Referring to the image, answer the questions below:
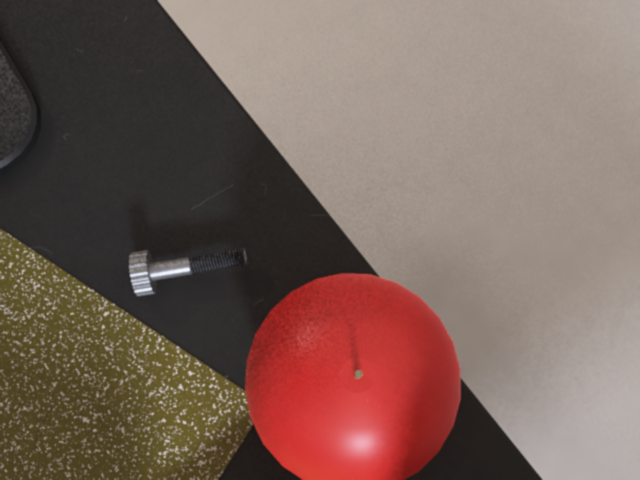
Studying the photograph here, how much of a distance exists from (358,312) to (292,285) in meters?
0.078

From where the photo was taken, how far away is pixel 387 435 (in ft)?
0.843

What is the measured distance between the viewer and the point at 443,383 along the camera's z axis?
267mm

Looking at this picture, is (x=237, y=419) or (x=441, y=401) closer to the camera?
(x=441, y=401)

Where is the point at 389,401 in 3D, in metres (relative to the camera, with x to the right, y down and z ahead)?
(0.023, 0.054, 0.256)

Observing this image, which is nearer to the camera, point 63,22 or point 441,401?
point 441,401

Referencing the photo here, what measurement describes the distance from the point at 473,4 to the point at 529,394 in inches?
25.97

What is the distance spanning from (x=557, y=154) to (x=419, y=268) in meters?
0.300

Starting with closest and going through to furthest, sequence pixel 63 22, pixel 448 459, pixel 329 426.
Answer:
1. pixel 329 426
2. pixel 448 459
3. pixel 63 22

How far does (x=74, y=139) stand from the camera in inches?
13.97

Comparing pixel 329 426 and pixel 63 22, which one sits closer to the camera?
pixel 329 426

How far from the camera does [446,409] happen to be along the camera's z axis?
26.9 cm

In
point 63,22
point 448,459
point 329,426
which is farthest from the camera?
point 63,22

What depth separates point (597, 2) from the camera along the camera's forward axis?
131.1cm

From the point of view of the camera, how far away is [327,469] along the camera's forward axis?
0.863 ft

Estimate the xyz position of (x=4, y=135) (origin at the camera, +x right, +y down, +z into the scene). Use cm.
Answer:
(-14.2, -4.7, 34.4)

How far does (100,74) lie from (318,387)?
0.642 feet

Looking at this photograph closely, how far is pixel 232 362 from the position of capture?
0.332 metres

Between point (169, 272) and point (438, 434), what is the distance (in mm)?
133

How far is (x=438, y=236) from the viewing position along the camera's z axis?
1219mm

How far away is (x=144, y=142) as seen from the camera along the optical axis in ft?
1.163

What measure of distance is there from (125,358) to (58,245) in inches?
2.38

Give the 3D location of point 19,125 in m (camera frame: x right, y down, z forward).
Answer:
(-0.136, -0.052, 0.345)
